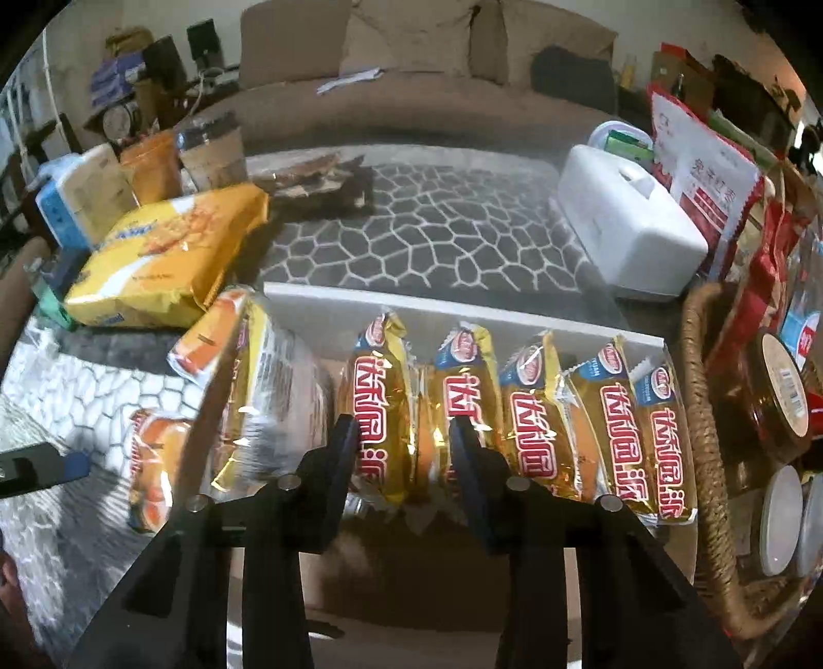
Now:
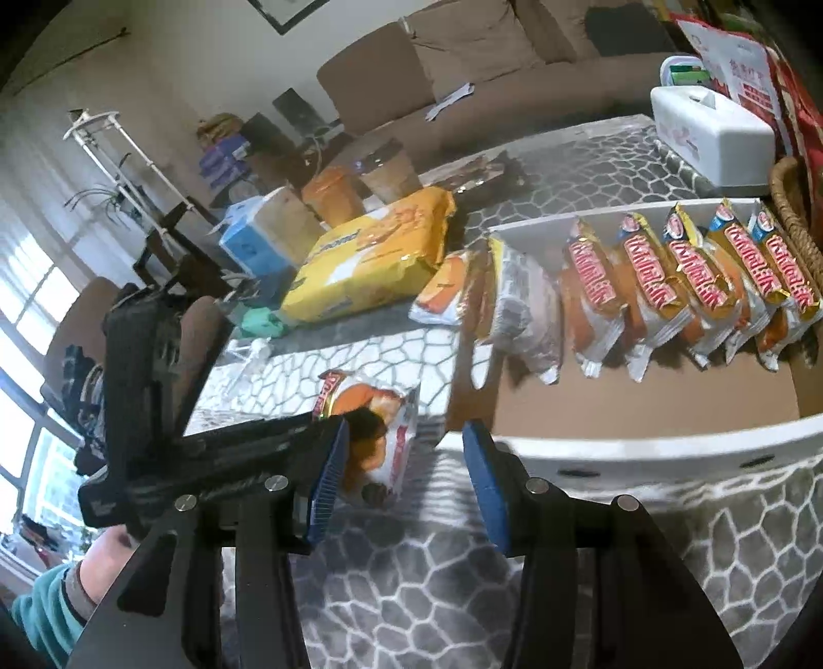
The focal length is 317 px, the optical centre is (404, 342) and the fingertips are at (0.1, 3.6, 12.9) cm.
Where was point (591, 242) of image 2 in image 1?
[389, 363]
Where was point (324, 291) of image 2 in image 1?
[97, 301]
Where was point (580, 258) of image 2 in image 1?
[364, 389]
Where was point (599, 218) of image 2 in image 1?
[421, 317]
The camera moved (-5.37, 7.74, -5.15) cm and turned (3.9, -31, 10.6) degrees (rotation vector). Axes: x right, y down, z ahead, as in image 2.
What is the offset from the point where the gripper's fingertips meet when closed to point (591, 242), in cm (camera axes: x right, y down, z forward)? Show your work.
In image 1: (389, 363)
Lens distortion: too large to triangulate
Depth by eye ≈ 17.6 cm
Right of the camera ≈ 12.4 cm
Down from the camera ≈ -6.6 cm
From the fingertips = (right, down, depth) - fingertips = (12.4, -6.6, 17.6) - (0.1, 3.6, 12.9) = (12.3, -10.2, 4.7) cm
If I closed now, would that point be between the fingertips? no
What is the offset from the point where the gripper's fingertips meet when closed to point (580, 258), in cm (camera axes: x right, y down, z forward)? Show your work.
In image 1: (364, 389)
Lens distortion: too large to triangulate
Depth by eye ≈ 17.3 cm
Right of the camera ≈ 11.1 cm
Down from the camera ≈ -5.3 cm
From the fingertips = (right, down, depth) - fingertips = (11.1, -5.3, 17.3) - (0.1, 3.6, 12.9) = (11.0, -8.9, 4.4) cm
If I closed now, would that point be between the fingertips? no
